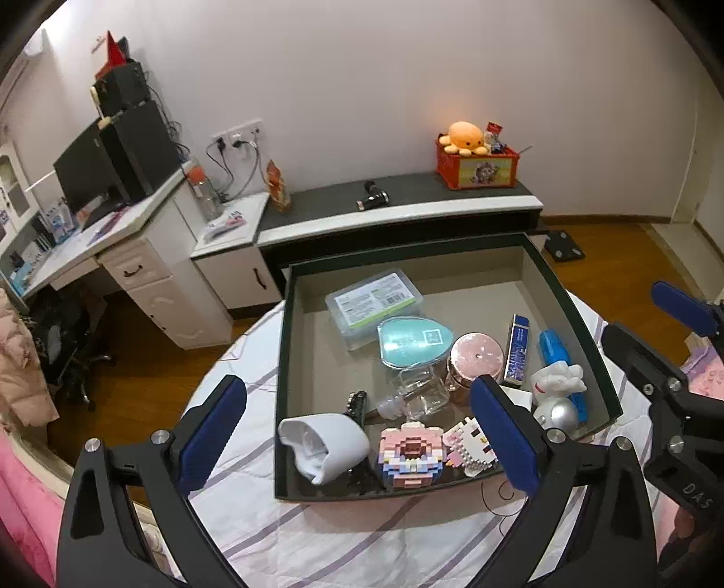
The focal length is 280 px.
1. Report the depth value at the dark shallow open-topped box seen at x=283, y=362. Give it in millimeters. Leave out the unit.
229
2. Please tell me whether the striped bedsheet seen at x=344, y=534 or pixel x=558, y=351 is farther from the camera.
pixel x=558, y=351
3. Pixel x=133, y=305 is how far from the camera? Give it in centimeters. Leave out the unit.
154.3
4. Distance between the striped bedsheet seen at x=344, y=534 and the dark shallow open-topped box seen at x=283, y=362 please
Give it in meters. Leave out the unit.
0.159
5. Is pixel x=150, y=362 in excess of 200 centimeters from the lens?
no
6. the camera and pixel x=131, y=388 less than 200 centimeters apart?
yes
